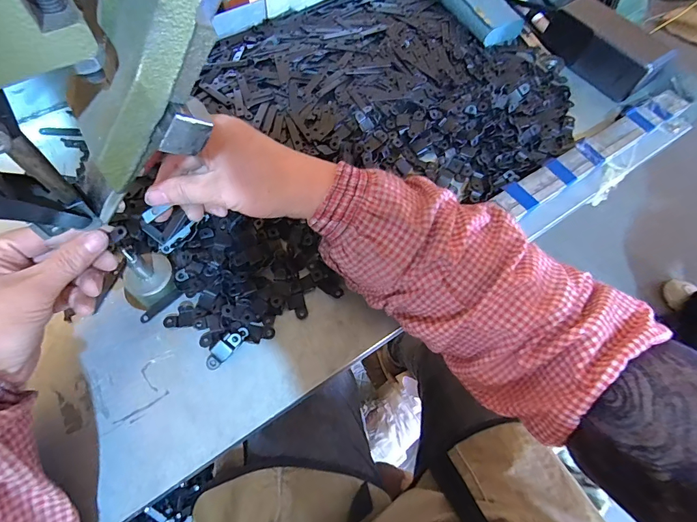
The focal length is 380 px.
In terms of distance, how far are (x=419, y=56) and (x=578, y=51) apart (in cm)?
19.0

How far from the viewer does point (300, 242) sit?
0.349m

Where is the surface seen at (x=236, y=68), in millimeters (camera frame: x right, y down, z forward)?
(-128, -219, 417)

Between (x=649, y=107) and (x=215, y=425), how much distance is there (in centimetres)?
54.0

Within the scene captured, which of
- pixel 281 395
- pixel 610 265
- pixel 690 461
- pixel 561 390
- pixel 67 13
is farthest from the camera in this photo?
pixel 610 265

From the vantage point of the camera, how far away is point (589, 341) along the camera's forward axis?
262 millimetres

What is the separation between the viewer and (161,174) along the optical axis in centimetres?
27.1

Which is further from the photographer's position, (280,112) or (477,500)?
(477,500)

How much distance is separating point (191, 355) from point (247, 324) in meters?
0.050

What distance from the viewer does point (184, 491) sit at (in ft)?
1.939

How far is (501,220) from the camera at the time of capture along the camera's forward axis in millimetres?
293

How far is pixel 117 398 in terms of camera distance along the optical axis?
0.292m

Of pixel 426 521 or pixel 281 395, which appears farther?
pixel 426 521

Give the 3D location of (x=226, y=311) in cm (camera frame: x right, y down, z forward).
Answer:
(-10.0, 4.1, 31.1)

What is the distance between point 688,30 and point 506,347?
2.219m

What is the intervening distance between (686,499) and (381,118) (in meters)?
0.363

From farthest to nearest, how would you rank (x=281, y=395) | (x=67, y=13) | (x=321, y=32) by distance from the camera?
1. (x=321, y=32)
2. (x=281, y=395)
3. (x=67, y=13)

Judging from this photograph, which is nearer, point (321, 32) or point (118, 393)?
point (118, 393)

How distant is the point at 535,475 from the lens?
49.5cm

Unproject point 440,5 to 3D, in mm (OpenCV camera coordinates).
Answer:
(125, -353, 518)

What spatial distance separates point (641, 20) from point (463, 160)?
6.334ft

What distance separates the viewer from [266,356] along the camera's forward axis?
314 mm

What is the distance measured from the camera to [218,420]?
29.2cm
